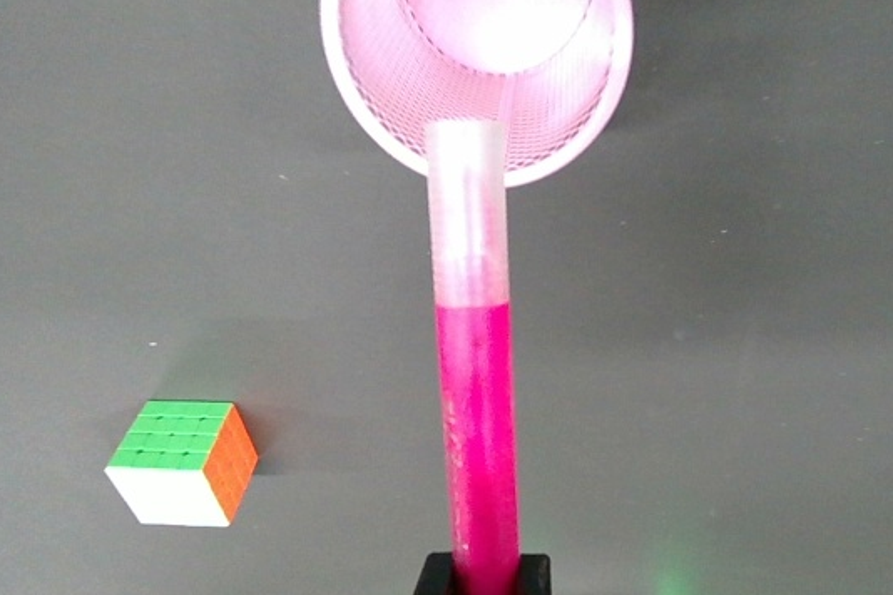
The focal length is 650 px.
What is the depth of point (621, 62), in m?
0.189
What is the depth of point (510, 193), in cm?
32.8
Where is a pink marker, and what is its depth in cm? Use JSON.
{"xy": [467, 149], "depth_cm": 11.9}
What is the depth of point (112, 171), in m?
0.325
